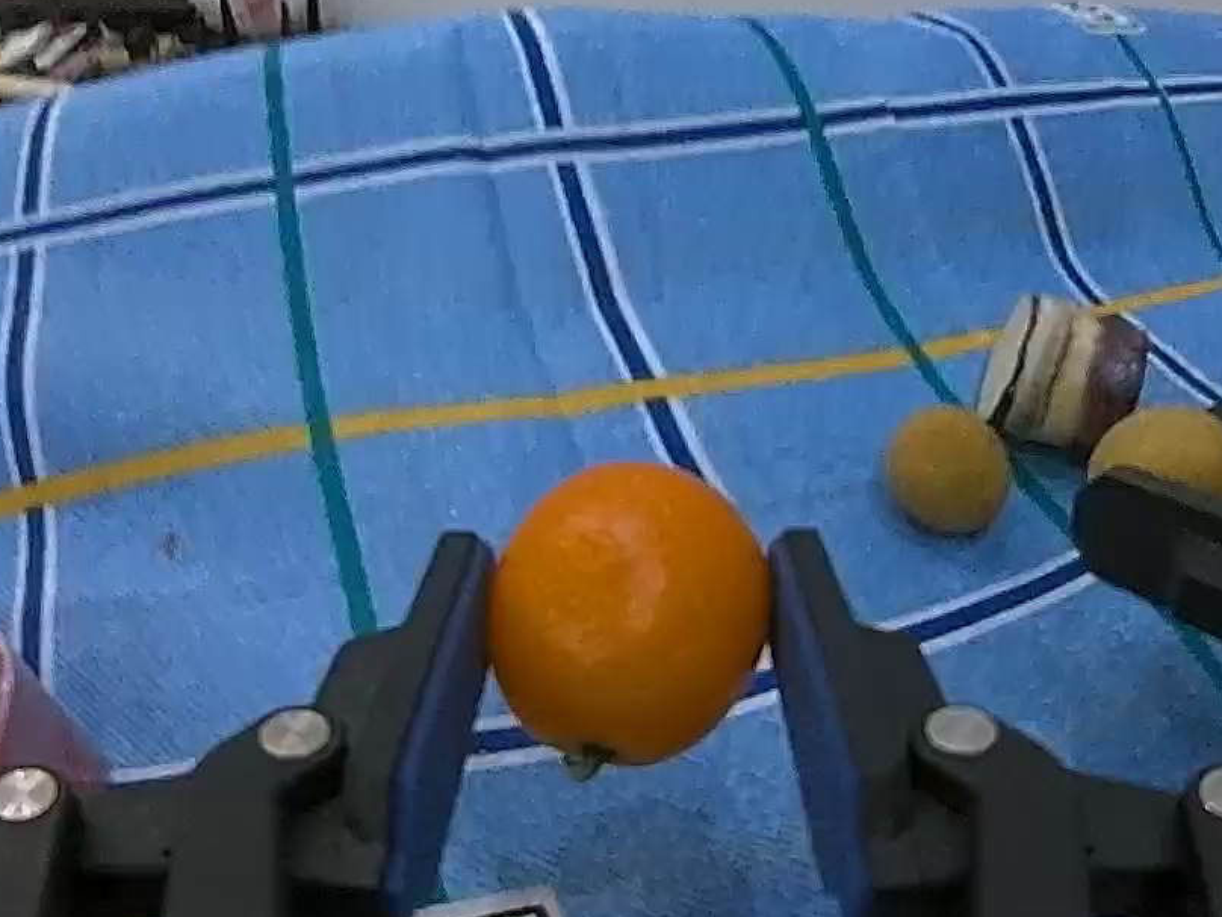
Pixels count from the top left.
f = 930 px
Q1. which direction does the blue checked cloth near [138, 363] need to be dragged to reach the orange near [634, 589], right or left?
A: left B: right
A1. B: right

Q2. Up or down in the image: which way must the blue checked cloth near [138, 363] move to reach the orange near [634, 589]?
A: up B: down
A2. B: down

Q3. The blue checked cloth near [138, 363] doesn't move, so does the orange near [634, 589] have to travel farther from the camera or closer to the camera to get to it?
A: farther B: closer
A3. A: farther

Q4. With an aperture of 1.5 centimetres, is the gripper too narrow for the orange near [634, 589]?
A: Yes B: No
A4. A: Yes

